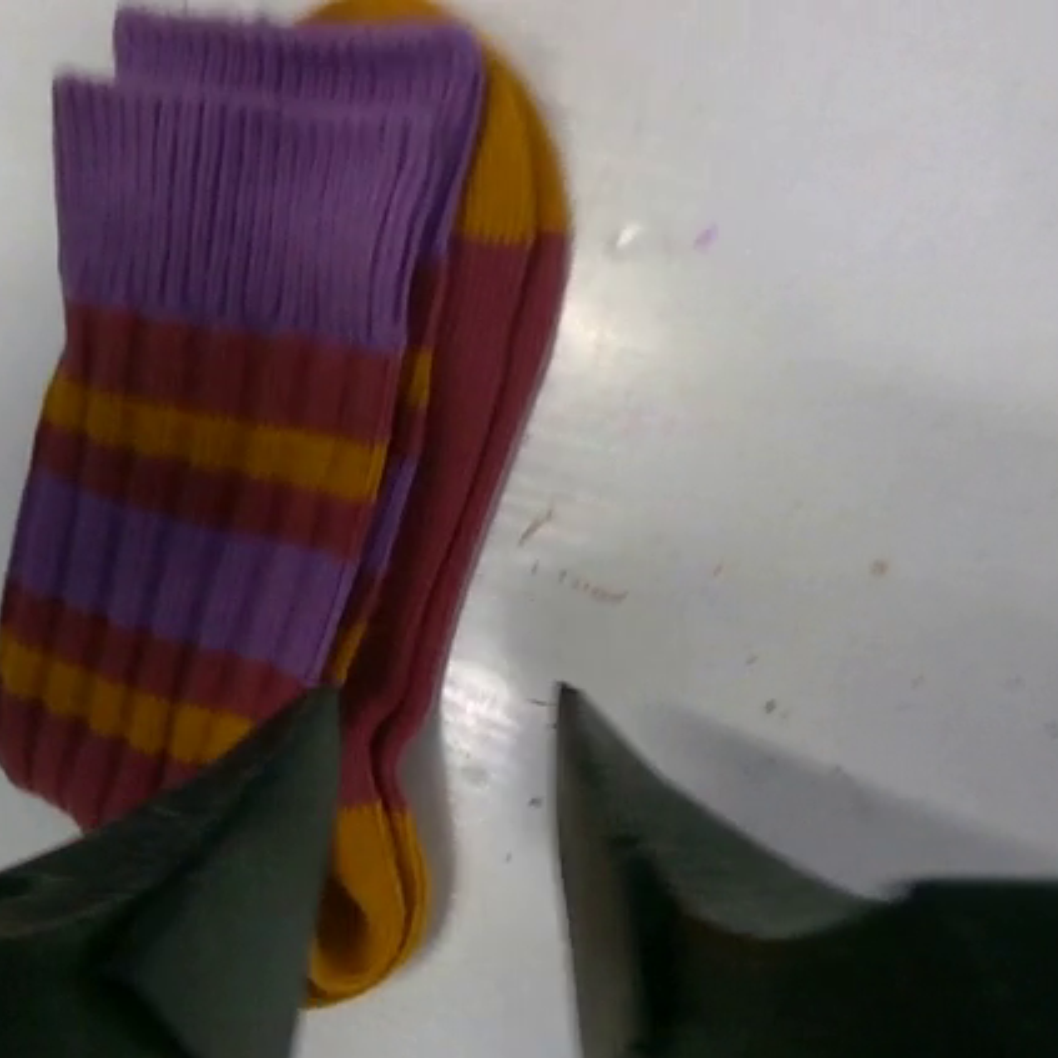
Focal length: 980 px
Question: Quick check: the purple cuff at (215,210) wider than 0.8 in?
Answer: Yes.

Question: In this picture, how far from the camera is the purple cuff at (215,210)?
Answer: Roughly 176 mm.

